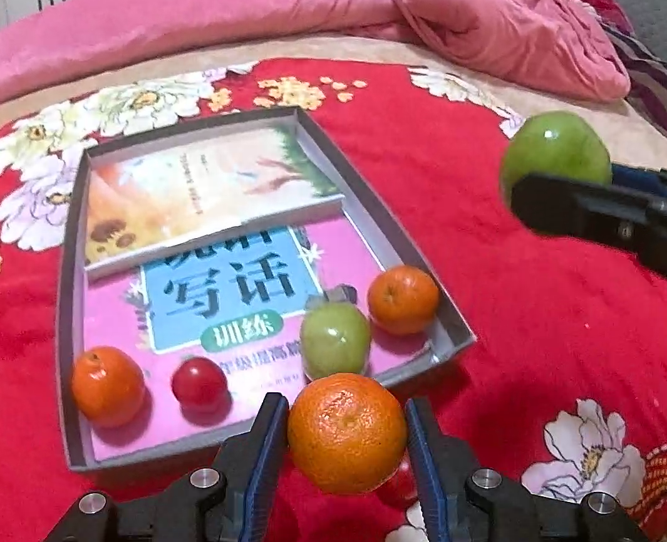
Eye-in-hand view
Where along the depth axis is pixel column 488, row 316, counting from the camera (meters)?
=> about 0.250 m
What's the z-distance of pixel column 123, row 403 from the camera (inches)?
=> about 6.4 in
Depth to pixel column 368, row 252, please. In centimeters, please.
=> about 28.2 cm
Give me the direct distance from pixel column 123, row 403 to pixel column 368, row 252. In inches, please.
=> about 7.6 in
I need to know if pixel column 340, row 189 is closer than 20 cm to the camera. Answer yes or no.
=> no
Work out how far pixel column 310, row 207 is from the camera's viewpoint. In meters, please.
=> about 0.289 m
